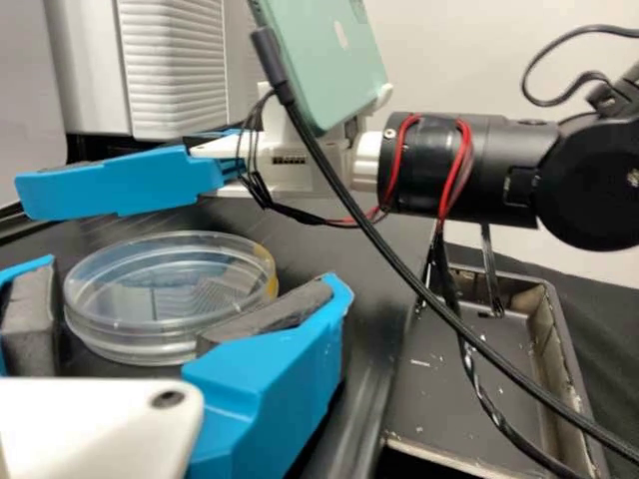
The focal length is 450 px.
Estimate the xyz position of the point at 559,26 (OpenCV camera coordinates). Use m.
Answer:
(0.304, -0.262, 0.565)

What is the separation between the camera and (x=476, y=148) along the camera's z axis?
8.15 inches

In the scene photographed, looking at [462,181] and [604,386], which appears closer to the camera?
[462,181]

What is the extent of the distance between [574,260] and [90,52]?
63.7 cm

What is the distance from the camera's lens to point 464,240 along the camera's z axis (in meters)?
0.710

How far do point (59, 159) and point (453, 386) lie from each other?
389 mm

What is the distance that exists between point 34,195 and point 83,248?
4.2 cm

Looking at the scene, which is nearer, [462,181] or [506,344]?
[462,181]

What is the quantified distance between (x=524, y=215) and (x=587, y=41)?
0.485 m

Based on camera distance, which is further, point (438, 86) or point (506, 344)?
point (438, 86)

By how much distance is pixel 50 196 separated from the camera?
24.2cm

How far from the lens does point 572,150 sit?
186mm

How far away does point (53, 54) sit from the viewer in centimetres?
36.9

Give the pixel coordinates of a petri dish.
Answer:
(165, 289)

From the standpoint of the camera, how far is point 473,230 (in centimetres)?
69.9

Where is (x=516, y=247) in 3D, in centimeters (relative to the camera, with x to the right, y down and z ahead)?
(29.2, 1.7, 65.9)

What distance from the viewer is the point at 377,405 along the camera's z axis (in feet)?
0.517

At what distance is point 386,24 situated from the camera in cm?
64.6
